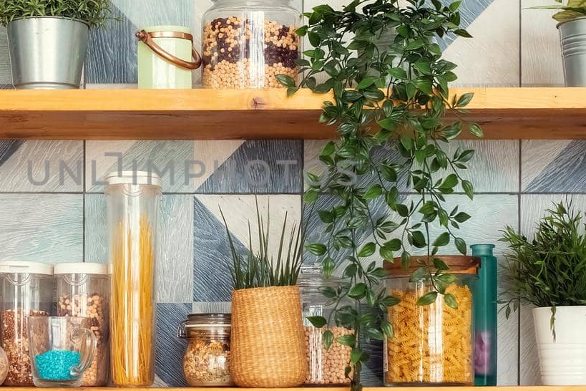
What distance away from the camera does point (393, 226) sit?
160cm

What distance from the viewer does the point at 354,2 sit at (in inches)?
58.6

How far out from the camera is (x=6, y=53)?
1.71m

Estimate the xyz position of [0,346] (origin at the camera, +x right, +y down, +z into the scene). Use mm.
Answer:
(-433, 225, 1507)

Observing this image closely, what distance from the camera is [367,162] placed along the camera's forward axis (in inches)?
58.6

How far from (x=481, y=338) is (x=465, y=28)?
21.0 inches

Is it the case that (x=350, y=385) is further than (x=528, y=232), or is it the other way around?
(x=528, y=232)

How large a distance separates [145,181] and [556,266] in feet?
2.08

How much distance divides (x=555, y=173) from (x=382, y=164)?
1.35 feet

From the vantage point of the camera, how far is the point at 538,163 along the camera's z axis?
5.87ft

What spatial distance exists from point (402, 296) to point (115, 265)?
1.40 feet

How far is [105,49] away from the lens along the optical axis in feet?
5.64

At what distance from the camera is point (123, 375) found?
151 cm

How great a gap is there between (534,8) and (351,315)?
2.06ft

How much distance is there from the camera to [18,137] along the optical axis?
170 cm

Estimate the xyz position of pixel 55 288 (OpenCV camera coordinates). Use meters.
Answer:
(-0.37, 0.14, 1.58)

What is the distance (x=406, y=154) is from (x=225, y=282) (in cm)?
40

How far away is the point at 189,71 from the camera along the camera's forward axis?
61.7 inches

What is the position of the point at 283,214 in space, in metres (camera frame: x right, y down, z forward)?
(-0.02, 0.03, 1.73)
